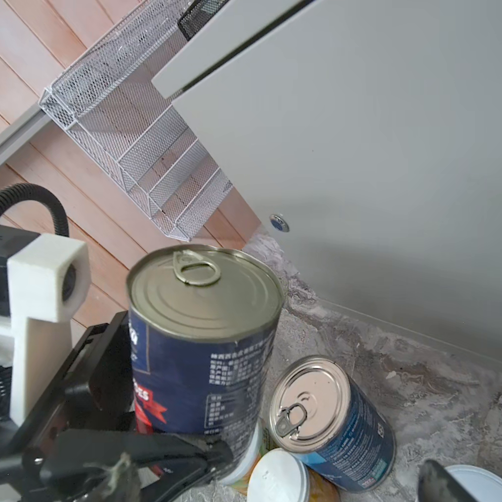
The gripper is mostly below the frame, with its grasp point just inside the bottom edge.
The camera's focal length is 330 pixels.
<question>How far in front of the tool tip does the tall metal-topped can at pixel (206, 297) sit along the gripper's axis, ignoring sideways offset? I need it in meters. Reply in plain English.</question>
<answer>The approach depth from the fingertips to the tall metal-topped can at pixel (206, 297) is about 0.068 m.</answer>
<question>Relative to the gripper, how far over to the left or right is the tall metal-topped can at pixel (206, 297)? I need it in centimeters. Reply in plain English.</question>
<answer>For the fingers to line up with the tall metal-topped can at pixel (206, 297), the hand should shift 2.8 cm to the left.</answer>
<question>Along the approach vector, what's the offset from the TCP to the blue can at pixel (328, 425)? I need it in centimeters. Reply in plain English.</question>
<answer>Depth-wise, along the approach, the blue can at pixel (328, 425) lies in front of the fingers by 13.4 cm.</answer>
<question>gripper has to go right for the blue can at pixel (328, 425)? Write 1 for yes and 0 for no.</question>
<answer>1</answer>
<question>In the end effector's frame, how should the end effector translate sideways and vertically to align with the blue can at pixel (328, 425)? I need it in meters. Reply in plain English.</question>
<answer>The sideways and vertical offset from the gripper's axis to the blue can at pixel (328, 425) is 0.047 m to the right and 0.128 m down.</answer>
